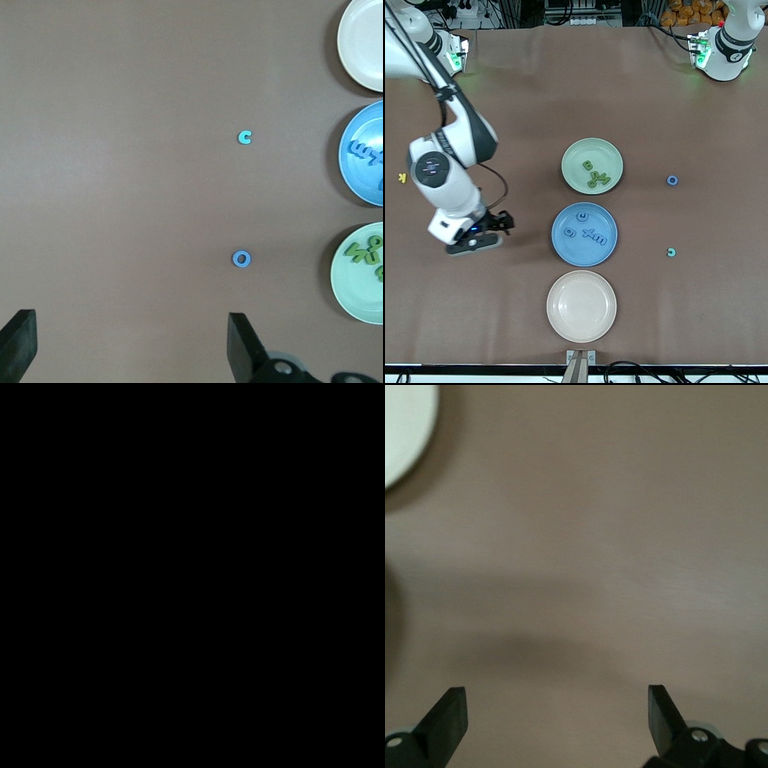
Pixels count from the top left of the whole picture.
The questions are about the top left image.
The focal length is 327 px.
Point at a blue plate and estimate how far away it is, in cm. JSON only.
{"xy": [356, 180], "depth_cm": 61.4}
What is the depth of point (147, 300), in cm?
65.2
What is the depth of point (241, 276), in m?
0.643
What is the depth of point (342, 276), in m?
0.627
